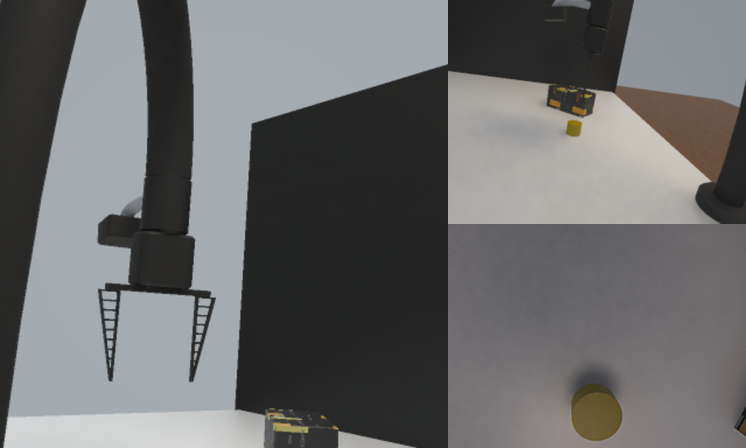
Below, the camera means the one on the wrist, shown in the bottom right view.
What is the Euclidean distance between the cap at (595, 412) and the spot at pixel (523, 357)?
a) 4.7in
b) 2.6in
b) 2.6in
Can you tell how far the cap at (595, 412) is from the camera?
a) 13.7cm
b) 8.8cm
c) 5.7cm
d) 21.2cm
d) 21.2cm
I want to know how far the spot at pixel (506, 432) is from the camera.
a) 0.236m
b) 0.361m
a) 0.236m
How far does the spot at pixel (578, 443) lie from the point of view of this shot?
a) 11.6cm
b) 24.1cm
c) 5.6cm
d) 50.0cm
b) 24.1cm
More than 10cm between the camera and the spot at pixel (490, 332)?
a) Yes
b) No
a) Yes
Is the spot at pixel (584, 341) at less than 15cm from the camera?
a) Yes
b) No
b) No
